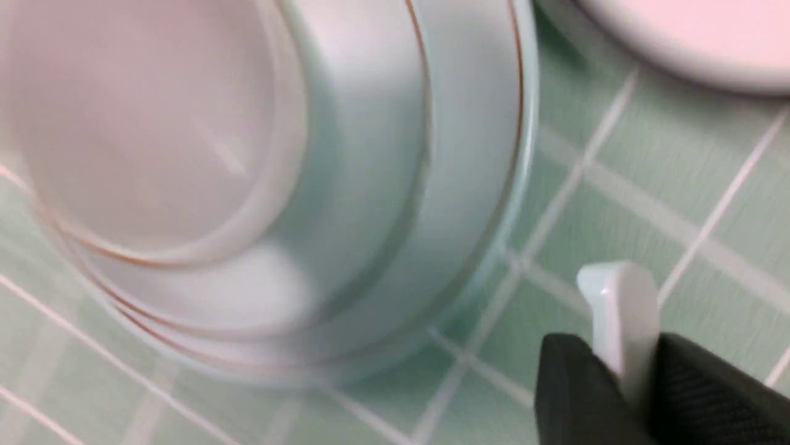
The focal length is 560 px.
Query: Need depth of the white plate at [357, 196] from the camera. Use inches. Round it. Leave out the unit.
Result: 8
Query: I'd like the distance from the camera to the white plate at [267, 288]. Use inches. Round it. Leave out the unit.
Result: 8
